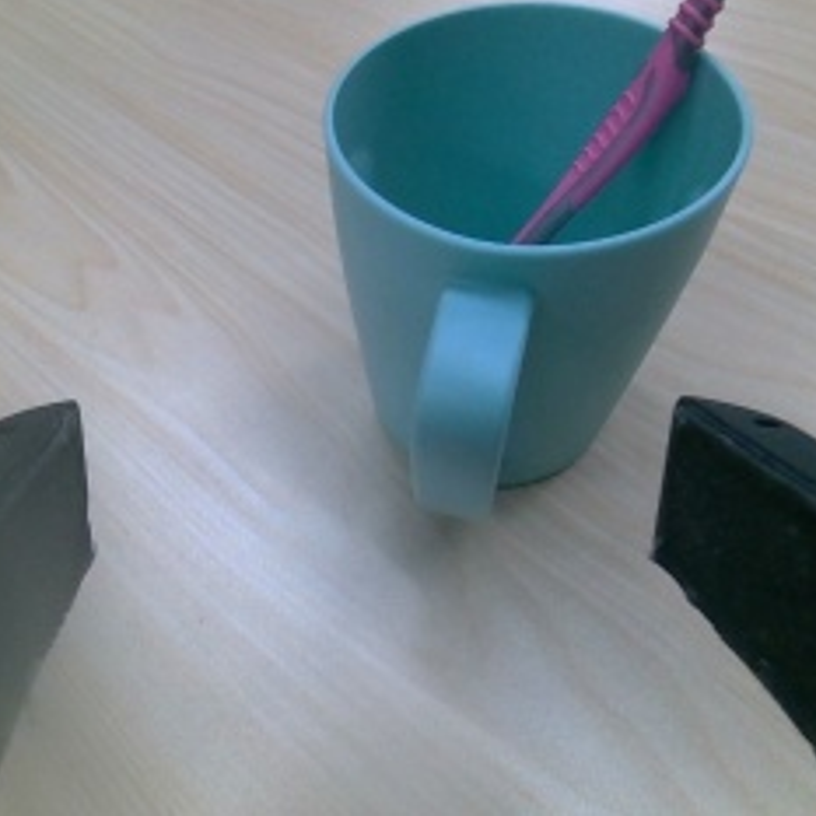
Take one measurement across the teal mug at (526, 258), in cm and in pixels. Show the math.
Actual size ~ 8.0 cm
Endpoints: (327, 150), (656, 329)
Apparent size = sqrt((656 - 327)**2 + (329 - 150)**2) = 375 px
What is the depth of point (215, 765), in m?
0.18
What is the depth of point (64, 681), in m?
0.20
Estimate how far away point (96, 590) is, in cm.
21.4
